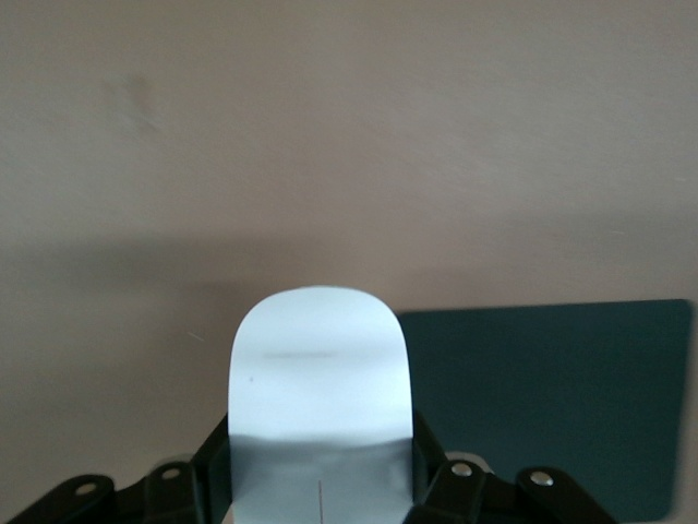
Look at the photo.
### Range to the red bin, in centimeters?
not in this picture

### Is it the surface at (x=288, y=273) or the surface at (x=315, y=394) that's closer to the camera?
surface at (x=315, y=394)

### Where in the image do you see the white mouse, and how far from the camera (in centimeters)?
(x=319, y=394), 12.9 cm

